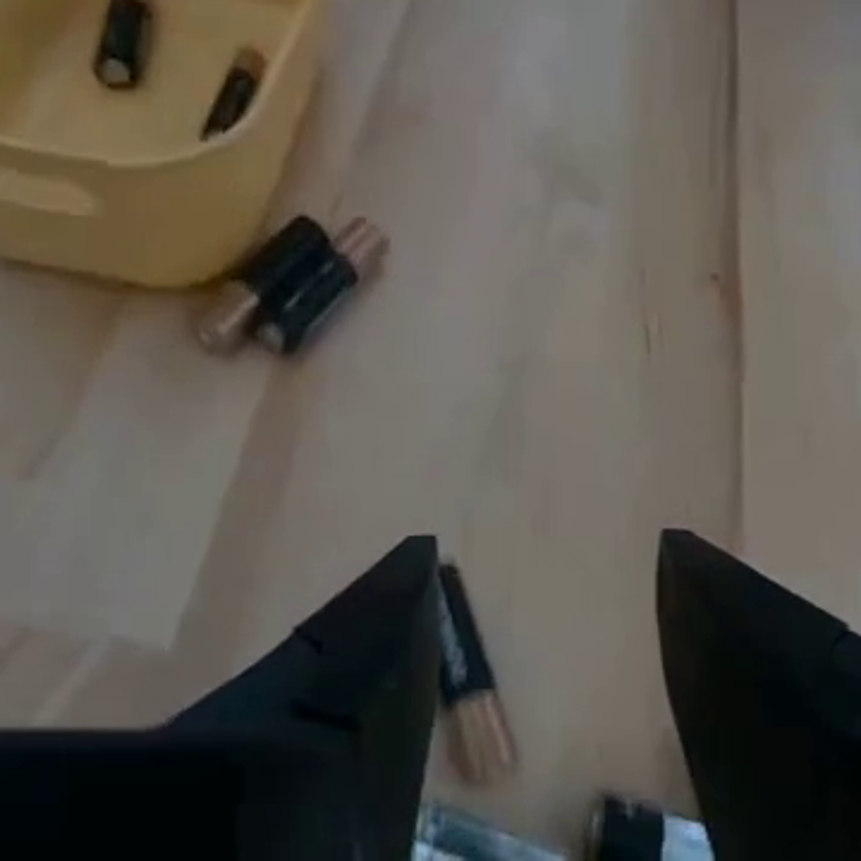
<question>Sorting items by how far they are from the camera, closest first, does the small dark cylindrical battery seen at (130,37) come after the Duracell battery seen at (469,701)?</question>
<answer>Yes.</answer>
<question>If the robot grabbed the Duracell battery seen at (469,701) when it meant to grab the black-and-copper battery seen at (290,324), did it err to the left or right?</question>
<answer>Right.</answer>
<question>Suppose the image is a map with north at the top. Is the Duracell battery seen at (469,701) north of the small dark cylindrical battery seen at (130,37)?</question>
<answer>No.</answer>
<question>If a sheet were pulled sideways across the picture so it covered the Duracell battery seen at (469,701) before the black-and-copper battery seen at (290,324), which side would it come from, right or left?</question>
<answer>Right.</answer>
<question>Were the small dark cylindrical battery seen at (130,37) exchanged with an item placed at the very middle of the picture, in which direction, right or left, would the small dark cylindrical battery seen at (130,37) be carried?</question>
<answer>Right.</answer>
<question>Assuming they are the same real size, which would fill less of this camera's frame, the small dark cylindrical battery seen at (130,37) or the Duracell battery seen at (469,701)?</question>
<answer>The small dark cylindrical battery.</answer>
